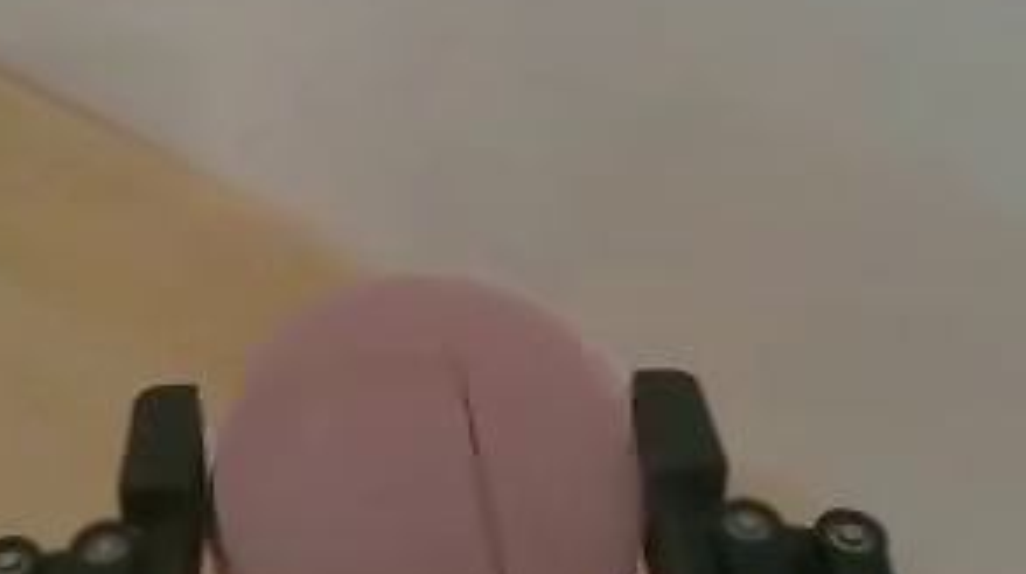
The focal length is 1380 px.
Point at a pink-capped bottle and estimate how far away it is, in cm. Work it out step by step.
Location: (425, 537)
Edge pixels: (215, 495), (639, 495)
Size in pixels = 639 - 215 = 424 px
Physical size: about 4.7 cm
Depth = focal length * physical size / size in pixels = 1380 * 4.7 / 424 = 15.3 cm
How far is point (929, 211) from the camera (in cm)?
25.3
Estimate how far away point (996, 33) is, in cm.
22.1
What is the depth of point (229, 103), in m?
0.32
